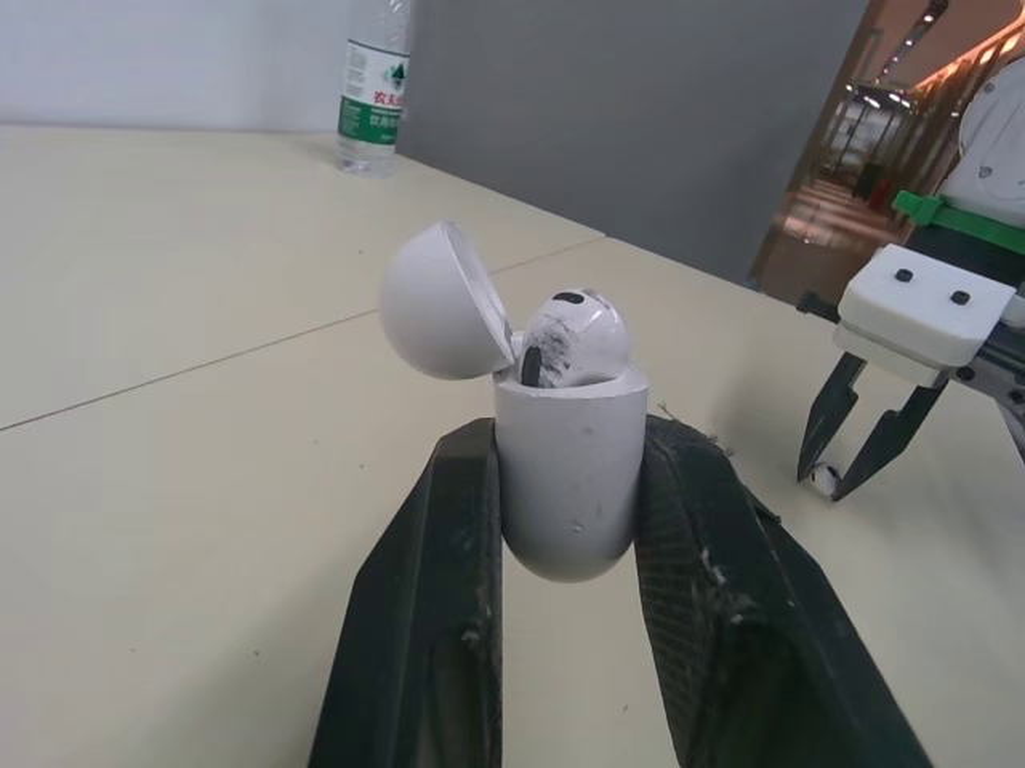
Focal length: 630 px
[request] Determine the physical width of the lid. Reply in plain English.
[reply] The lid is approximately 0.015 meters in width.
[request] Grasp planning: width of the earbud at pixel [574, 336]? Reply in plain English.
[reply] From the image, the width of the earbud at pixel [574, 336] is estimated at 0.014 meters.
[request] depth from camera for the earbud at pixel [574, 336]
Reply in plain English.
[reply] The camera sees the earbud at pixel [574, 336] at a depth of 0.079 meters.
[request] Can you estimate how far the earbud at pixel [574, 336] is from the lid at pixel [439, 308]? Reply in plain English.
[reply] The direct distance between the lid at pixel [439, 308] and the earbud at pixel [574, 336] works out to 0.017 meters.
